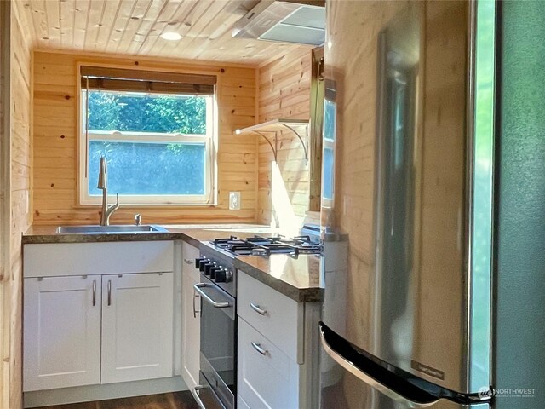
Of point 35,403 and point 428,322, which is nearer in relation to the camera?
point 428,322

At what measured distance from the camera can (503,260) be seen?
0.99 metres

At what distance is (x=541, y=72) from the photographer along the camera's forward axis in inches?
39.5

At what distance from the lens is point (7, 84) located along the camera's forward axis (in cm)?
214

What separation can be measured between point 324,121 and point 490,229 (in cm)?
62

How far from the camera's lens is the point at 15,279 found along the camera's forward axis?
2578mm

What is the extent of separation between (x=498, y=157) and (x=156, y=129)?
326 cm

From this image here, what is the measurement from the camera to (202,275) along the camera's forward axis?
8.79 ft

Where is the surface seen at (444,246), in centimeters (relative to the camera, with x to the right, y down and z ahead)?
(30, 7, 102)

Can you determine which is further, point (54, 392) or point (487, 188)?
point (54, 392)

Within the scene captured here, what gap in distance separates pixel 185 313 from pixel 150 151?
1.29 meters

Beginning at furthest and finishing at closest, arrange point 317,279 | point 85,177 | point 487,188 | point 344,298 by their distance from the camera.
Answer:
point 85,177
point 317,279
point 344,298
point 487,188

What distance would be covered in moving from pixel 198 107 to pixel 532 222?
131 inches

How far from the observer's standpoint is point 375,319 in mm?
1196

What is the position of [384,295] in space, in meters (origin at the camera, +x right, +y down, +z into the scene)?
(0.22, 0.18, 1.17)

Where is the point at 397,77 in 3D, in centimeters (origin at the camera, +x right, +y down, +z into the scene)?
(24, -24, 113)

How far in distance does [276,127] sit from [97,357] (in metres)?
1.61

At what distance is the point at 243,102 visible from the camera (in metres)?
4.12

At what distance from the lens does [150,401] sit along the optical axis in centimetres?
322

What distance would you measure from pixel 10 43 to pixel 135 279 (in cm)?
146

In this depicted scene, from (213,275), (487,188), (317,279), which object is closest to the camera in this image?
(487,188)

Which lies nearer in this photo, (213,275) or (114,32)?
(213,275)

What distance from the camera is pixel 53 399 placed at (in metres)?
3.15
